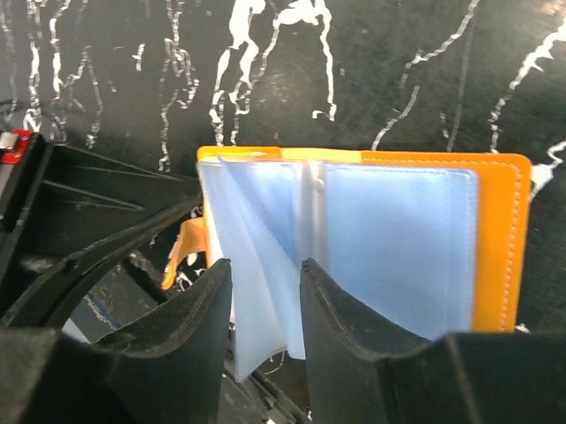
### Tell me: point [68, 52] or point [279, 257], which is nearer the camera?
point [279, 257]

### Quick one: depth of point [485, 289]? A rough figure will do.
145 mm

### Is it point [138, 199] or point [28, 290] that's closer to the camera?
point [28, 290]

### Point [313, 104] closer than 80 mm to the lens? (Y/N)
N

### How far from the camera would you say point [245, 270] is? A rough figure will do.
183 mm

